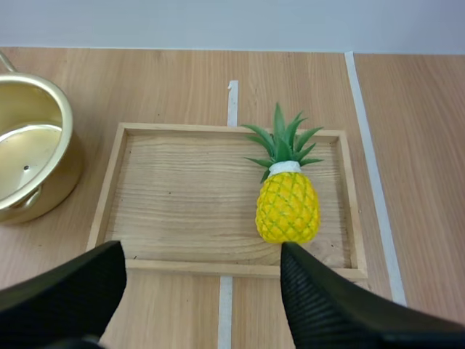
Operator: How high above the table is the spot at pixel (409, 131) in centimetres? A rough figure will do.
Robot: Roughly 0 cm.
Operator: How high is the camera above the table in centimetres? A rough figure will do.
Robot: Roughly 29 cm.
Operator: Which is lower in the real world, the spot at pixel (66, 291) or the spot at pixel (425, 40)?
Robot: The spot at pixel (425, 40).
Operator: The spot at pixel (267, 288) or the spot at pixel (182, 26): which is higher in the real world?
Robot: The spot at pixel (182, 26).
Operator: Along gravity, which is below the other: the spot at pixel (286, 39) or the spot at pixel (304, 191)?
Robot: The spot at pixel (286, 39).
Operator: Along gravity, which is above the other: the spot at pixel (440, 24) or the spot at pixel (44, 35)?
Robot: The spot at pixel (440, 24).
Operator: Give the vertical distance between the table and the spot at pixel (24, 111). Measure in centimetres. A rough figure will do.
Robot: Roughly 3 cm.
